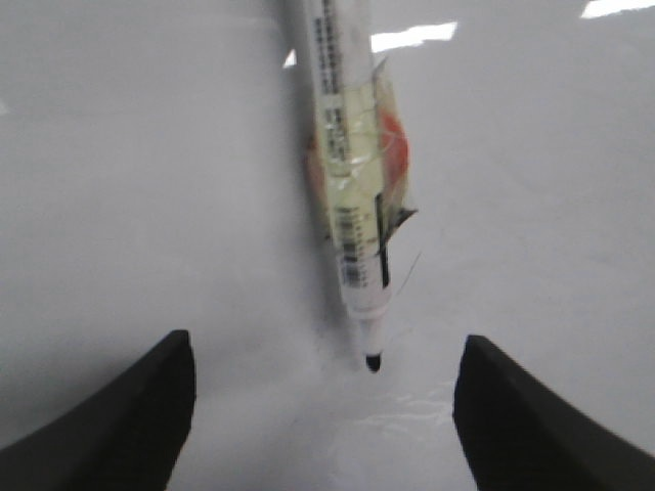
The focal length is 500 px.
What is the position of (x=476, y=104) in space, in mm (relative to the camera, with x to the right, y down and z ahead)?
(45, -36, 153)

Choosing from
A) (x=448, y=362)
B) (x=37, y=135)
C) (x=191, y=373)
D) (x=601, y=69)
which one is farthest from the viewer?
(x=448, y=362)

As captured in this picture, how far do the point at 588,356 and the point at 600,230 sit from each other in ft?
0.17

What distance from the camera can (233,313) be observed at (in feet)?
0.53

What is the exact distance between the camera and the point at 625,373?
0.647 ft

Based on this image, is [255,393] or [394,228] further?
[255,393]

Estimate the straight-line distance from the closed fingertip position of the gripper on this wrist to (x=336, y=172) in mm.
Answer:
48

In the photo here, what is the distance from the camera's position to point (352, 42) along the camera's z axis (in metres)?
0.12

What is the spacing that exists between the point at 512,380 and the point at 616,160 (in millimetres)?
109

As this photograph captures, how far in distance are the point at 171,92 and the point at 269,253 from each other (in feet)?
0.18

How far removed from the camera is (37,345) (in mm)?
152

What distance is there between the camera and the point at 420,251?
16.5cm

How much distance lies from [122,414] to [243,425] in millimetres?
103

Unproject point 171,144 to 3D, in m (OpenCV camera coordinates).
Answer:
(-0.044, -0.022, 0.142)

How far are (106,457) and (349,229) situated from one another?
7.8 cm

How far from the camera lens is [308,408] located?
176 mm

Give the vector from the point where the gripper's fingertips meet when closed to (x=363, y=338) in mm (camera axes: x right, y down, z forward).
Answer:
(11, 1, 33)

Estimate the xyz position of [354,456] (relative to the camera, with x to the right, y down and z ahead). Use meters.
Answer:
(0.010, 0.085, 0.186)

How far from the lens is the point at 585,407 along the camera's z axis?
7.84 inches

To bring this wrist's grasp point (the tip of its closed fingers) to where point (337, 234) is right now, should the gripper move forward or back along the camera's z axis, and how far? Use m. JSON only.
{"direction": "forward", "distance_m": 0.019}

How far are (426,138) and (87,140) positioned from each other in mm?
96

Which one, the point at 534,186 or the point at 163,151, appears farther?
the point at 534,186

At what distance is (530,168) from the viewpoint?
16.3 cm

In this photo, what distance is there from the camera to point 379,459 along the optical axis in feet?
0.62

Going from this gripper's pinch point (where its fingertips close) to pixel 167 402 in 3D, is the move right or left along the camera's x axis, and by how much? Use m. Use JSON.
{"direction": "left", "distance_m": 0.030}

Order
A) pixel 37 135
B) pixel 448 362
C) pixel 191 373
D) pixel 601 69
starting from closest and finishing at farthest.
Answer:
pixel 191 373 → pixel 37 135 → pixel 601 69 → pixel 448 362

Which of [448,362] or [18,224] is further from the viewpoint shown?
[448,362]
